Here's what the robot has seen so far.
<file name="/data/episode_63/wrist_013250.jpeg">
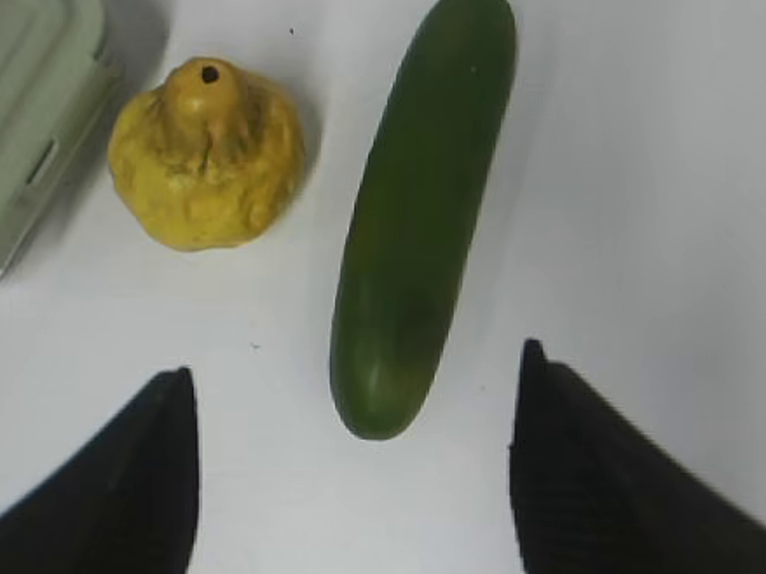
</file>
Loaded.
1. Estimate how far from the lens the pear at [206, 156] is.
It's about 0.290m away.
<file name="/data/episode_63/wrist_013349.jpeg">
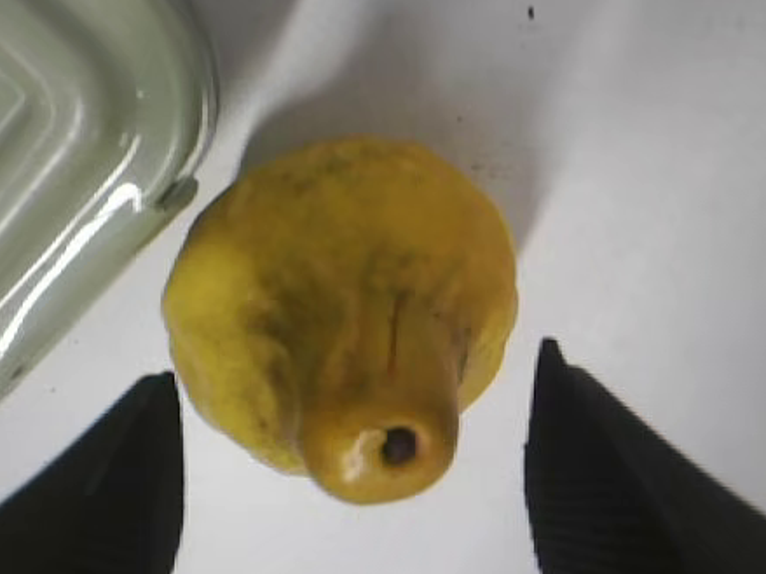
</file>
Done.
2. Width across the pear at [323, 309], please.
My estimate is 0.066m.
